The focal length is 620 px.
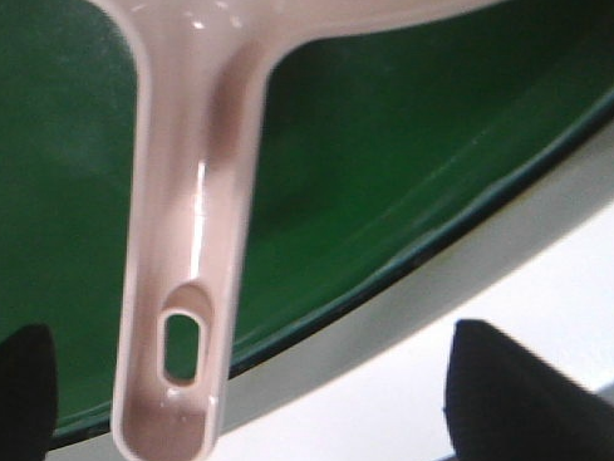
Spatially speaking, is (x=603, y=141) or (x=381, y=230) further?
(x=381, y=230)

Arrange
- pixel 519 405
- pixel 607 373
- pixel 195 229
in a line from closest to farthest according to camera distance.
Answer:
pixel 519 405 → pixel 195 229 → pixel 607 373

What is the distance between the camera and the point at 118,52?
208mm

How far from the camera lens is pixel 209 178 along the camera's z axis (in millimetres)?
154

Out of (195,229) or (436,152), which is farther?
(436,152)

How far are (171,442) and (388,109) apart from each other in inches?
5.02

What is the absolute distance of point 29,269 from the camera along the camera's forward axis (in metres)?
0.277

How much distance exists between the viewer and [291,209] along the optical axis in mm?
242

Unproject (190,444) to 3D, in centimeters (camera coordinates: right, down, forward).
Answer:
(-3.4, 6.1, 17.8)

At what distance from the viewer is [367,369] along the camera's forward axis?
0.752 feet

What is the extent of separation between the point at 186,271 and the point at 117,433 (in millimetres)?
53

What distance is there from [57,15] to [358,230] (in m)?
0.134

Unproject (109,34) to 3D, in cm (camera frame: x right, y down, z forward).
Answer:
(-6.7, -6.7, 20.5)

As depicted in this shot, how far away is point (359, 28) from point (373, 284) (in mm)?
129

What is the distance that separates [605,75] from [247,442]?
0.191m

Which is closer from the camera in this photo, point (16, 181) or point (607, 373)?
point (607, 373)

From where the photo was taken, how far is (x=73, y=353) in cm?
30.6

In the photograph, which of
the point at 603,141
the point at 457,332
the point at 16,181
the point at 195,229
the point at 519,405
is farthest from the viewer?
the point at 16,181

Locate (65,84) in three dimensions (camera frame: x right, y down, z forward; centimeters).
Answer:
(-8.8, -5.3, 21.9)

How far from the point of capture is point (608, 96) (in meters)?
0.203

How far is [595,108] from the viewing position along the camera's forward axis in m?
0.206

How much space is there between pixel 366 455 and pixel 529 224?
0.381 feet

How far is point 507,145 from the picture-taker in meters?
0.218
